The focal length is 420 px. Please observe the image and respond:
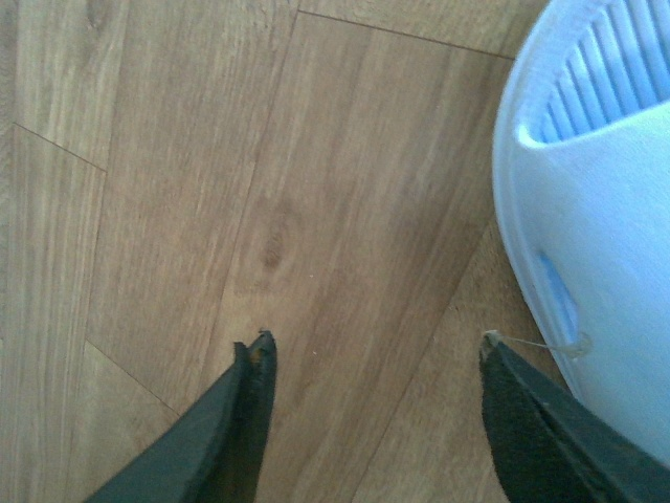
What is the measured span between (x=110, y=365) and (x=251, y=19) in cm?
23.3

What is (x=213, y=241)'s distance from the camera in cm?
21.5

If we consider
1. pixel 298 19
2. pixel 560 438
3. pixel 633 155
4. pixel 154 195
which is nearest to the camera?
pixel 560 438

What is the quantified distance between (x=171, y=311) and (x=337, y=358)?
0.109 meters

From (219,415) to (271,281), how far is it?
0.134 metres

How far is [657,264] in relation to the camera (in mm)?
87

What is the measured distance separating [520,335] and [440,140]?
7.7cm

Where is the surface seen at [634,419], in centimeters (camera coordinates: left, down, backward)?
(-6.7, 3.6, -9.2)

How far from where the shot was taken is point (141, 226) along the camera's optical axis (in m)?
0.240

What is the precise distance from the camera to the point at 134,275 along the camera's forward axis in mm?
251

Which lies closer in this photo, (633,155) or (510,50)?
(633,155)

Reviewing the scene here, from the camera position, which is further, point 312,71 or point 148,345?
point 148,345

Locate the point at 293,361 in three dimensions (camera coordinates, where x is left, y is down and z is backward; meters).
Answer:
(0.020, 0.050, -0.203)

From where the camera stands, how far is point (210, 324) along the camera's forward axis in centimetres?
22.6

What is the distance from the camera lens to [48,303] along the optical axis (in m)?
0.306

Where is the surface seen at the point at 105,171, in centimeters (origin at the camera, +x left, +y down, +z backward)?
(13.7, -5.2, -24.8)

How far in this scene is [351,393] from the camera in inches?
7.51

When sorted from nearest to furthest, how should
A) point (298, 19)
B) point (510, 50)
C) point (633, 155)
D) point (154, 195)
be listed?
1. point (633, 155)
2. point (510, 50)
3. point (298, 19)
4. point (154, 195)

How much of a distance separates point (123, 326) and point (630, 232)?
271 mm

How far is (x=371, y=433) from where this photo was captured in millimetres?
189

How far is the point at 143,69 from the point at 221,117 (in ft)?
0.197

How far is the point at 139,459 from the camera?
0.204 feet

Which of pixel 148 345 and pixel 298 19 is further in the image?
pixel 148 345
